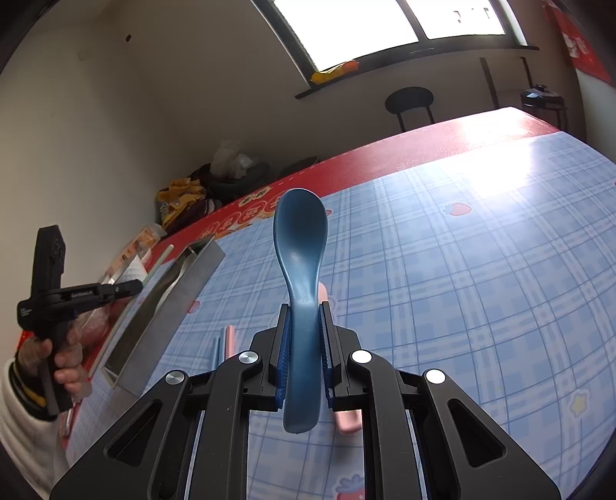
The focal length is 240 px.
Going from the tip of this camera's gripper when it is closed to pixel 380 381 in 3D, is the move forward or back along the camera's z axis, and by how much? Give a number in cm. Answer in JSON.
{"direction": "back", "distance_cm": 6.5}

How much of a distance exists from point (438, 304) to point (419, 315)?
0.65 inches

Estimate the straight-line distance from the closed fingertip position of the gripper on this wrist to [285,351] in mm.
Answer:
40

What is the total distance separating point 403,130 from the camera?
0.968 meters

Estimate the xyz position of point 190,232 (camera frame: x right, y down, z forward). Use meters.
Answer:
(-0.337, -0.068, 0.652)

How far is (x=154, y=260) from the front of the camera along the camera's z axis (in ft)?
2.098

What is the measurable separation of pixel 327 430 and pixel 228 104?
1.408 metres

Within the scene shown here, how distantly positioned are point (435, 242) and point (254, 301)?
19.2 cm

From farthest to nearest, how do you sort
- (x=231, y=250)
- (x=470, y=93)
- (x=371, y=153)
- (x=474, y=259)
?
1. (x=470, y=93)
2. (x=371, y=153)
3. (x=231, y=250)
4. (x=474, y=259)

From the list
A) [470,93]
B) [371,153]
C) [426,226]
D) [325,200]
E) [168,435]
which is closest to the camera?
[168,435]

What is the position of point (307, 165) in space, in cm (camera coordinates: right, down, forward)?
(1.9, -43.6, 110.1)

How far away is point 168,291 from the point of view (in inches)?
13.16

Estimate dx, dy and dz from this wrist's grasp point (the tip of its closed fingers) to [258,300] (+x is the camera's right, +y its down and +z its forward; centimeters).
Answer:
(-4.9, 1.2, 12.1)

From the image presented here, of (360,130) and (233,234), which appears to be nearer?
(233,234)

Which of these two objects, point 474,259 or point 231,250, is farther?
point 231,250

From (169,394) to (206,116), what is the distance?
1.464m

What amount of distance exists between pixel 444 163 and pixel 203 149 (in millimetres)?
1385

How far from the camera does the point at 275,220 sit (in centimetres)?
15.3

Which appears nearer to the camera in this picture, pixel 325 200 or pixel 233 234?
pixel 325 200

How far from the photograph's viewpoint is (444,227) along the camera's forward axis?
19.4cm

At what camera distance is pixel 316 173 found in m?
0.481

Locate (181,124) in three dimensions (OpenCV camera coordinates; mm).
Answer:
(-750, -810, 1164)

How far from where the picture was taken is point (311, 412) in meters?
0.091

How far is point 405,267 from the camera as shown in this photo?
187mm

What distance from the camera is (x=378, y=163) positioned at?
37.6 centimetres

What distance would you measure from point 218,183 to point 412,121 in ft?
3.290

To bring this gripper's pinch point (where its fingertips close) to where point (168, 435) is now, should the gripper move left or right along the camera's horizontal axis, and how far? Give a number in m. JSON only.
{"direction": "left", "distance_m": 0.037}
